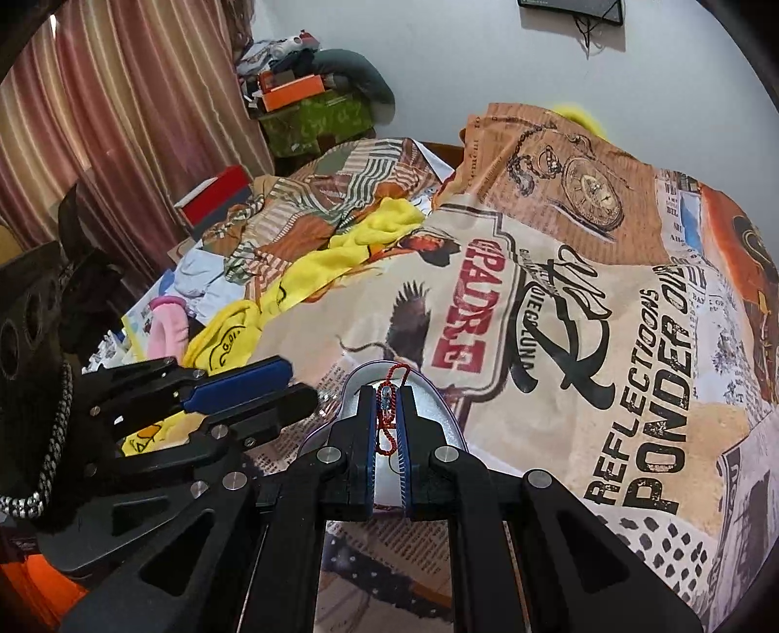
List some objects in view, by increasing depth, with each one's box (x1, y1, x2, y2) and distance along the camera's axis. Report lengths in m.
- yellow blanket: [258, 198, 424, 330]; 0.453 m
- white cloth: [165, 241, 245, 325]; 0.620 m
- patchwork cloth: [203, 139, 440, 300]; 0.702 m
- red box: [175, 165, 251, 226]; 0.920 m
- orange box: [262, 75, 325, 112]; 1.009 m
- green storage box: [259, 90, 373, 158]; 1.218 m

